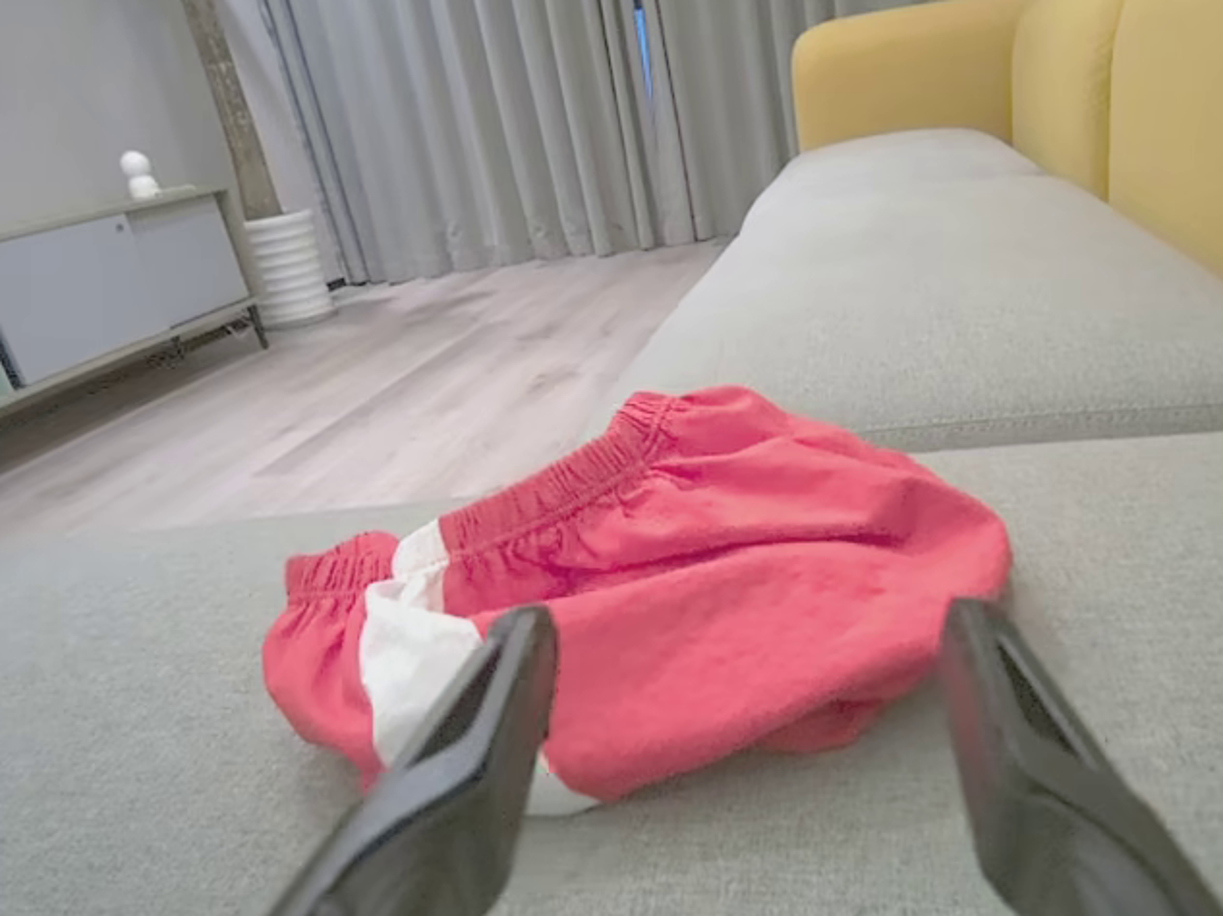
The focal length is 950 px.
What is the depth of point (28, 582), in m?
0.502
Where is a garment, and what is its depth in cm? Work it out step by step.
Pixel: (746, 553)
Edges: (269, 686), (985, 509)
Apparent span = √((985 − 269)² + (686 − 509)²) = 738 px
Real span ≈ 22.2 cm
Distance from the camera = focal length × real span ÷ apparent span = 950 × 22.2 ÷ 738 = 28.6 cm
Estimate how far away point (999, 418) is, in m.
0.631
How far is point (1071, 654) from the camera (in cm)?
29.5
